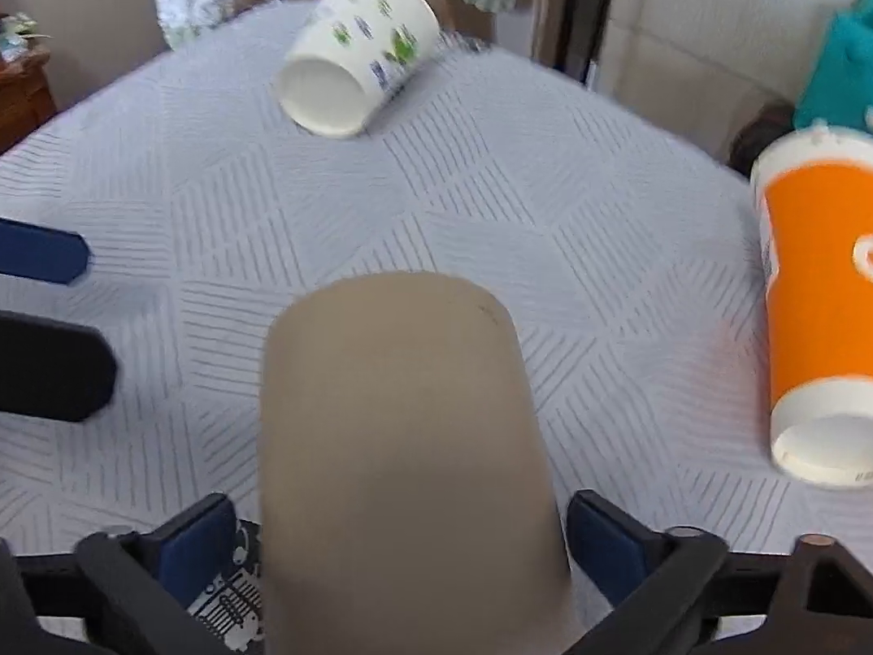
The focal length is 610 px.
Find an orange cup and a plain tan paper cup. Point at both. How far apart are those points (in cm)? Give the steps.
Orange cup: pixel (839, 318), depth ~ 17.2 cm
Plain tan paper cup: pixel (404, 473), depth ~ 10.9 cm
Gap in the image plane ~ 15.9 cm
Depth gap = 17.2 - 10.9 = 6.3 cm
Total distance = sqrt(gap in the image plane**2 + depth gap**2) = sqrt(15.9**2 + 6.3**2) = 17.1 cm
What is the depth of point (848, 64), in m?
0.474
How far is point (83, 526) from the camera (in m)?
0.184
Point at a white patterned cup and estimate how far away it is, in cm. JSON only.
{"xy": [359, 50], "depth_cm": 26.7}
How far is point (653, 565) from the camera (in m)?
0.093
